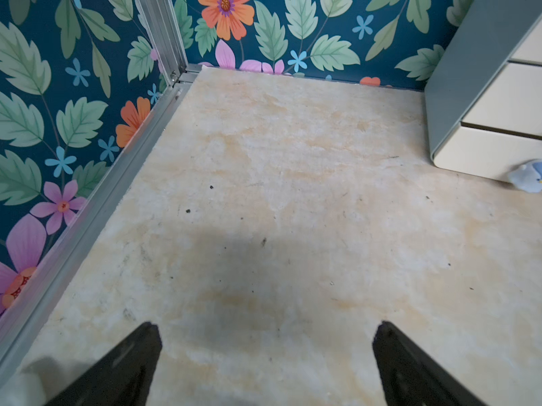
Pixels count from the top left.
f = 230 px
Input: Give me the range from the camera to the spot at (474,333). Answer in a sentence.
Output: The depth is 181 millimetres.
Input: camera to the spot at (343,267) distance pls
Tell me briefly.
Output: Roughly 207 millimetres.
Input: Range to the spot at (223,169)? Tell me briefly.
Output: Estimated at 270 millimetres.
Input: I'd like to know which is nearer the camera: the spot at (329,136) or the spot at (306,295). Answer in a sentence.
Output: That would be the spot at (306,295).
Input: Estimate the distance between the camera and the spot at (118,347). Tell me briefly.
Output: About 77 millimetres from the camera.
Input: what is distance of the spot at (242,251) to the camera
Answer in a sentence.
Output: The spot at (242,251) sits about 216 millimetres away.
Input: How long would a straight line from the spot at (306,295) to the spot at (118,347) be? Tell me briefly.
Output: approx 147 millimetres
